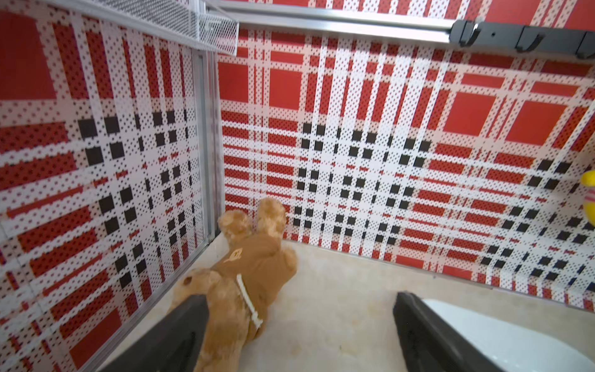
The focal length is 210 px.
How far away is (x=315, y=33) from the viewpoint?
0.383 m

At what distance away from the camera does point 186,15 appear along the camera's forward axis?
338 millimetres

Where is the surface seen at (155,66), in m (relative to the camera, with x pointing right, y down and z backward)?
(-0.231, -0.183, -0.344)

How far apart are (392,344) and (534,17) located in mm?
539

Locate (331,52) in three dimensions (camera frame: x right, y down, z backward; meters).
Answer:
(0.065, -0.239, -0.402)

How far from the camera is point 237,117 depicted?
19.34 inches

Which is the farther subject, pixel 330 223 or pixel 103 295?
pixel 330 223

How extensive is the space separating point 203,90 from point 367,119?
350 mm

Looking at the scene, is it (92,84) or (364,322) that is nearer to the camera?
(92,84)

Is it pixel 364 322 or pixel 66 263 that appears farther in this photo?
pixel 364 322

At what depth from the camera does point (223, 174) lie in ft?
1.836

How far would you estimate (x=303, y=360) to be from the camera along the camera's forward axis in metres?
0.313

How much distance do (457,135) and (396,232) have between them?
0.818 ft

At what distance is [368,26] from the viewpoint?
0.353 m

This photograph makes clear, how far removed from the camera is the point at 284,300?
1.308 feet

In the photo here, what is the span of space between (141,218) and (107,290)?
111 mm

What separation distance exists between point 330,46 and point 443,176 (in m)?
0.351

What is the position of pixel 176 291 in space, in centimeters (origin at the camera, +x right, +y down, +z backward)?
(-15.8, 12.9, -27.8)

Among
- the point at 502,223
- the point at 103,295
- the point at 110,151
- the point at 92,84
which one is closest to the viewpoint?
the point at 92,84

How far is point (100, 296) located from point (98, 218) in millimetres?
117

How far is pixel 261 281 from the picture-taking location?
31.1 cm

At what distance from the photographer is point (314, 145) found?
48.7 centimetres

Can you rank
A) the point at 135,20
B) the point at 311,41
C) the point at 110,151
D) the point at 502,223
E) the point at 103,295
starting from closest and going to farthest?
the point at 135,20
the point at 110,151
the point at 103,295
the point at 311,41
the point at 502,223
